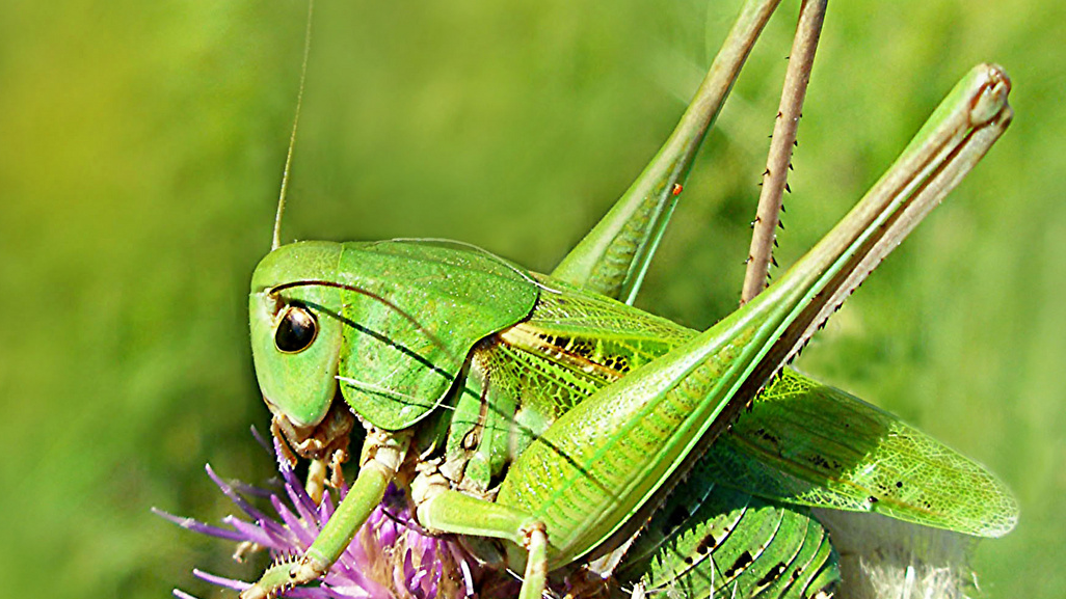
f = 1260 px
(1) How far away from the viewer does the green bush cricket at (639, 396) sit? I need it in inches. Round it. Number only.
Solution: 2
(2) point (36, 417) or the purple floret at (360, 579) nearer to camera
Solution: purple floret at (360, 579)
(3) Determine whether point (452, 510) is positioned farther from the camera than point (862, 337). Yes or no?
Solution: no
